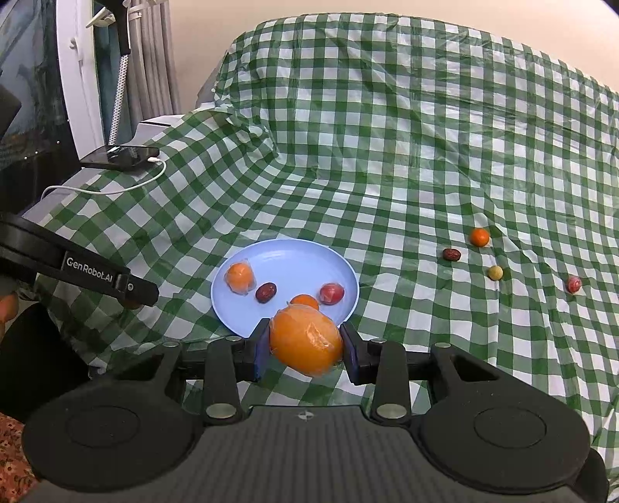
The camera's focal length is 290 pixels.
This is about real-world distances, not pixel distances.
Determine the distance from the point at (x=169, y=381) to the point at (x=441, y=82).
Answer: 719 mm
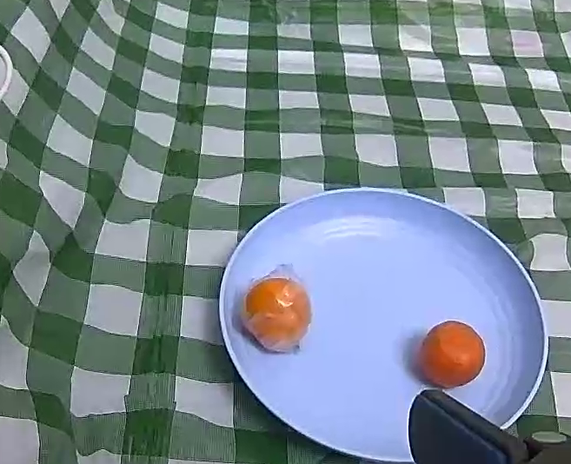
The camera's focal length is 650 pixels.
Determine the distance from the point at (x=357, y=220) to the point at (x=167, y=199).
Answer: 131 mm
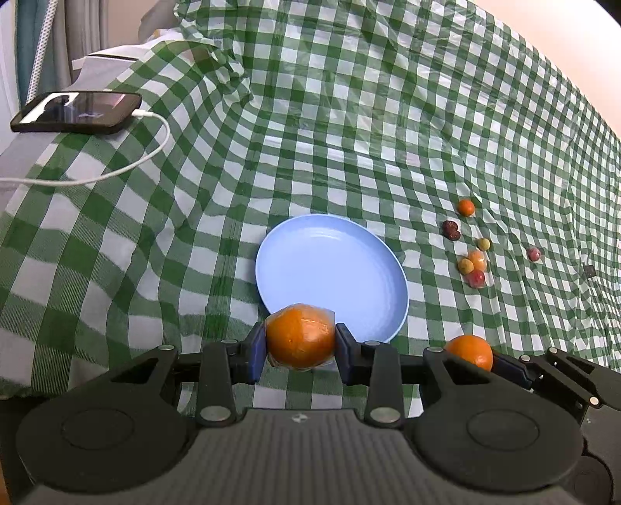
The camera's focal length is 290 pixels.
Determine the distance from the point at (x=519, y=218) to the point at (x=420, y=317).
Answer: 479 mm
